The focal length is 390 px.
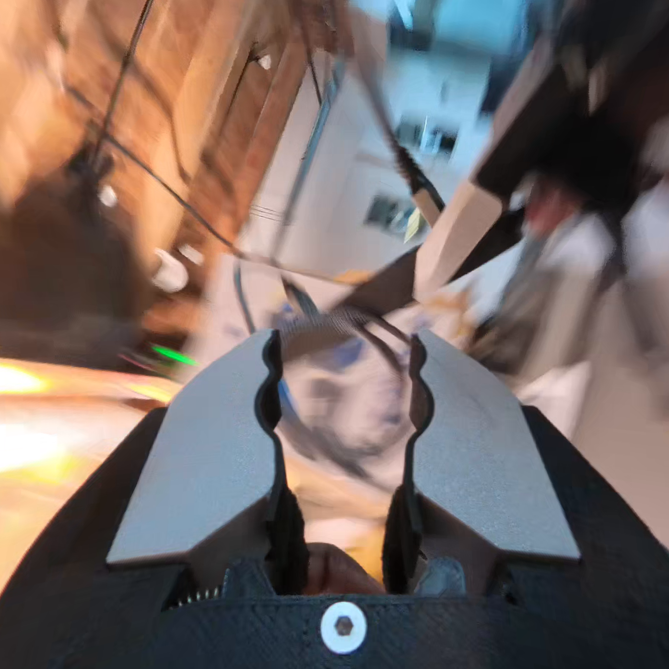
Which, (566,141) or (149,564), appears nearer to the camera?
(149,564)

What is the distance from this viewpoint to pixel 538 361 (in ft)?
2.03

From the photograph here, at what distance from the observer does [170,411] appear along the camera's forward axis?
91mm

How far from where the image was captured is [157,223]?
351.5 centimetres

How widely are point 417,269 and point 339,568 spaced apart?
12.1 centimetres

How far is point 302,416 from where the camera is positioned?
605mm

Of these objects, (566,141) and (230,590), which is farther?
(566,141)

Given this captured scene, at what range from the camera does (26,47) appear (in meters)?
2.29

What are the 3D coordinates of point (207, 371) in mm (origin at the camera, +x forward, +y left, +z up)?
(105, 34, -11)

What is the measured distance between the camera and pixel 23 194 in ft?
8.41

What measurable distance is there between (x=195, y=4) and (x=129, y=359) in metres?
2.97

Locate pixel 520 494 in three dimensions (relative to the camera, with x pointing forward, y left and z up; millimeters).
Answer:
(68, -34, -30)

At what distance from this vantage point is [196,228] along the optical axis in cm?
439.5

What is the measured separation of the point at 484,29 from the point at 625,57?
6020mm

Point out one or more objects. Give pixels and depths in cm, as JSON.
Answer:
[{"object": "long dark slab", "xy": [390, 280], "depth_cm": 18.5}]

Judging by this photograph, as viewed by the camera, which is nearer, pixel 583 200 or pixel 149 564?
pixel 149 564

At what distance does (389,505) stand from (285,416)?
201 mm

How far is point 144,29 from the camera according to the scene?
9.962 feet
